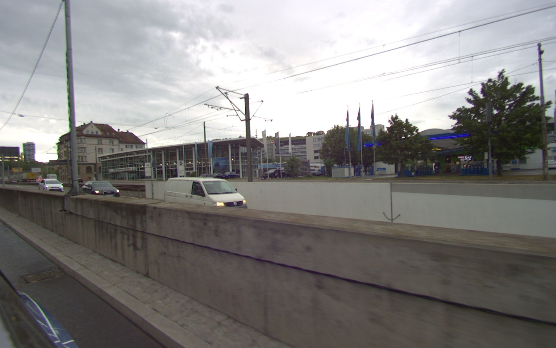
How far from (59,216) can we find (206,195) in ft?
22.3

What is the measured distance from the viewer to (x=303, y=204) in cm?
1359

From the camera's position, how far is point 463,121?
29.9 metres

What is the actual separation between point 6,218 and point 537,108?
123ft

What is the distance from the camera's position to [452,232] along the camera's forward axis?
378 inches

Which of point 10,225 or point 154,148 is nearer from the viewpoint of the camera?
point 10,225

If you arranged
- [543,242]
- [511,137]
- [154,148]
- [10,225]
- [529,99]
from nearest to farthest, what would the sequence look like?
1. [543,242]
2. [10,225]
3. [511,137]
4. [529,99]
5. [154,148]

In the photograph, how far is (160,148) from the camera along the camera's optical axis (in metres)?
75.5

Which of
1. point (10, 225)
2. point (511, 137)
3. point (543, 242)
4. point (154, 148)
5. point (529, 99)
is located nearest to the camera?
point (543, 242)

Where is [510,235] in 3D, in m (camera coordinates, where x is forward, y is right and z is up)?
(8.65, 7.08, -1.82)

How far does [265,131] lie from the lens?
47968 mm

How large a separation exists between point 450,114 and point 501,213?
85.6ft

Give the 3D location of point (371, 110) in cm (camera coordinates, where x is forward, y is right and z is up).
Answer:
(3766, 1270, 785)

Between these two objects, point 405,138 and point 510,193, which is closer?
point 510,193

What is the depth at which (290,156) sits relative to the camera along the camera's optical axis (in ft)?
172

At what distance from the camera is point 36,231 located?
7588mm

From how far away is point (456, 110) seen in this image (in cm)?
3256

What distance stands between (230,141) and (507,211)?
61.8 meters

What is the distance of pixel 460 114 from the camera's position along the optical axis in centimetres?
3028

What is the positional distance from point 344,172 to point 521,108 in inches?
1148

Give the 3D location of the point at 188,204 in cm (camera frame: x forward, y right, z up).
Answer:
(1305, -387, -138)

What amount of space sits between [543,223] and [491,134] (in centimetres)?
2449

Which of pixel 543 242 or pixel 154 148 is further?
pixel 154 148
